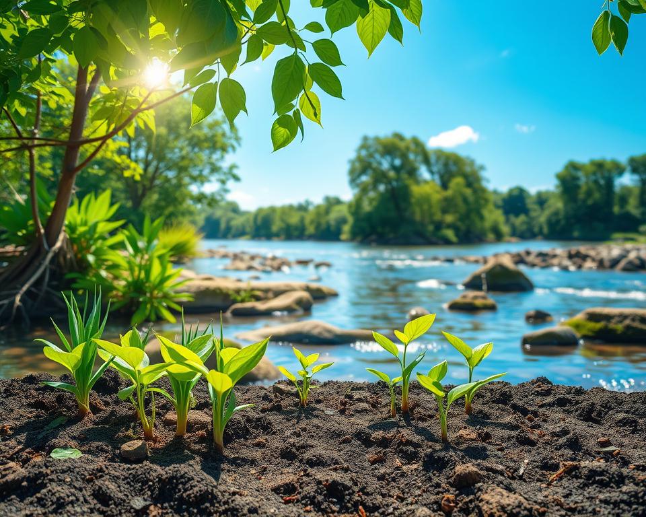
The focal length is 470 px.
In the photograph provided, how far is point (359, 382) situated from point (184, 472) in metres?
1.80

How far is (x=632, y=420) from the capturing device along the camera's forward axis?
253 cm

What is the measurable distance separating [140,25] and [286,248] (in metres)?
51.1

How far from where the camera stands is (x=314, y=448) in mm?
2242

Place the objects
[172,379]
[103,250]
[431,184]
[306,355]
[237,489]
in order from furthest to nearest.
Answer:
[431,184], [103,250], [306,355], [172,379], [237,489]

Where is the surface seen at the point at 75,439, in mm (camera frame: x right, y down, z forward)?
(-1127, 823, 2131)

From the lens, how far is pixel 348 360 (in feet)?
19.1

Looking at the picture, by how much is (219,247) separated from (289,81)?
170 feet

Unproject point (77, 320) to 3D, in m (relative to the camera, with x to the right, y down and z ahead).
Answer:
(-1.34, 0.34, 2.55)

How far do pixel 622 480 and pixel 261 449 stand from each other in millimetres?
1539

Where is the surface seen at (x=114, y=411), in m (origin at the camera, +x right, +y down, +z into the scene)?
(-1.12, 0.82, 2.51)

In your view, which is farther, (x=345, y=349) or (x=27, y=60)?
(x=345, y=349)

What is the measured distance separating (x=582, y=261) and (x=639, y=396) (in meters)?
23.9

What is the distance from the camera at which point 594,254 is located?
85.4 feet

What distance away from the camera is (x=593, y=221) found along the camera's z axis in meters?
74.1

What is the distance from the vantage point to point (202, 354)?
2.27m

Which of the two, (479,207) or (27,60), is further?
(479,207)

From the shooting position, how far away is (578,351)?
6480mm

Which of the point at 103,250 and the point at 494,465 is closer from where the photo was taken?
the point at 494,465

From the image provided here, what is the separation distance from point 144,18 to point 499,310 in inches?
409

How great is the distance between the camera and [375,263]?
25.8 m

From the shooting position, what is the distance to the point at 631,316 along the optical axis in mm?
7090

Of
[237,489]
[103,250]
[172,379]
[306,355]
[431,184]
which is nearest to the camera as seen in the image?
[237,489]
